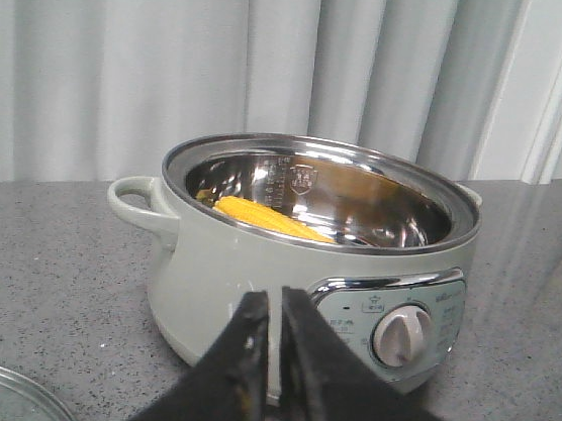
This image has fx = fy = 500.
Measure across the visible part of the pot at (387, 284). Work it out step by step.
Real span: about 21.8 cm
Opposite edges: (151, 267), (469, 267)
Apparent span = 469 - 151 = 318 px
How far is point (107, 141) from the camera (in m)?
0.659
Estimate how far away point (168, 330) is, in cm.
34.7
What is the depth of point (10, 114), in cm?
60.0
